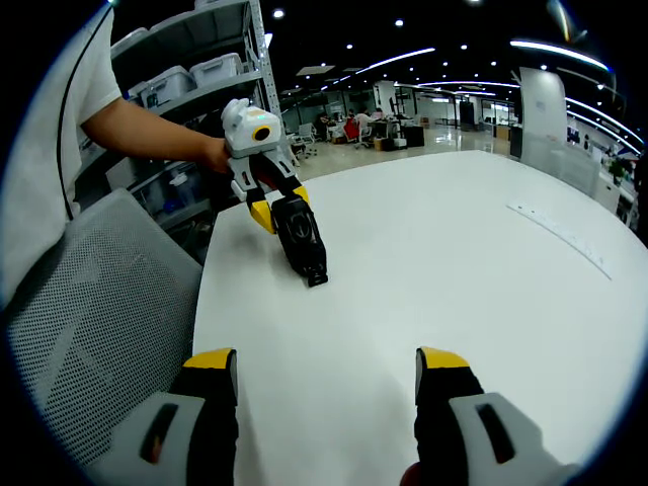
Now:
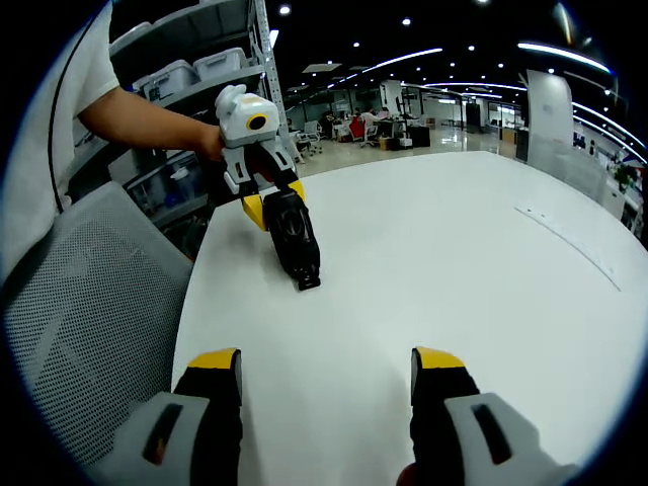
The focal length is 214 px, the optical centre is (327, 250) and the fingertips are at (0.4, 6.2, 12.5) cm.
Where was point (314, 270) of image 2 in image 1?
[322, 269]
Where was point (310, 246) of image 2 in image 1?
[316, 247]
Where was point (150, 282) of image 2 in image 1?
[161, 286]
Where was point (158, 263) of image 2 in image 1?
[168, 267]
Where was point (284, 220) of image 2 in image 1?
[292, 223]
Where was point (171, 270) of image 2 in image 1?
[181, 274]
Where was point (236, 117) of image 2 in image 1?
[242, 129]
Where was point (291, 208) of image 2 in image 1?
[298, 212]
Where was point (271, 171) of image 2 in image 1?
[275, 178]
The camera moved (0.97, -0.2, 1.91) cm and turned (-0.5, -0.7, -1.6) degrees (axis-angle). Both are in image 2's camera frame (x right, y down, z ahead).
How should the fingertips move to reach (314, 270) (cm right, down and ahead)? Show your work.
Same point in image 1: (322, 269)
Lens distortion: small
Without the rotation = (322, 269) rotated by (0.5, 0.7, 1.6) degrees = (324, 267)
Disparity in x = 324 - 314 = 10 px
Pixels from centre = 324 - 327 = -3 px
Depth = (focal length * move right - pixels from centre * move ahead) / disparity = (214 * 0.97 - (-3) * 1.91) / 10 = (207.58 - (-5.73)) / 10 = 213.31 / 10 = 21.3 cm
Right of the camera = (x - centre x) * depth / focal length = (314 - 327) * 21.3 / 214 = -1.3 cm
Down from the camera = (y - centre y) * depth / focal length = (270 - 250) * 21.3 / 214 = 2.0 cm
Offset = (right, down, depth) - fingertips = (-1.3, 2.0, 21.3) - (0.4, 6.2, 12.5) = (-1.7, -4.2, 8.8) cm
Would closing now pinch that exact spot? no
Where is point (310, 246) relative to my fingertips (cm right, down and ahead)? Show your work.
Same point in image 1: (316, 247)
Lens distortion: small
Without the rotation = (316, 247) rotated by (0.5, 0.7, 1.6) degrees = (319, 245)
Disparity in x = 319 - 310 = 9 px, too small to triangulate
Estimated depth: about 21.7 cm
Right of the camera = (x - centre x) * depth / focal length = (310 - 327) * 21.7 / 214 = -1.7 cm
Down from the camera = (y - centre y) * depth / focal length = (246 - 250) * 21.7 / 214 = -0.4 cm
Offset = (right, down, depth) - fingertips = (-1.7, -0.4, 21.7) - (0.4, 6.2, 12.5) = (-2.1, -6.6, 9.2) cm
Would closing now pinch that exact spot? no
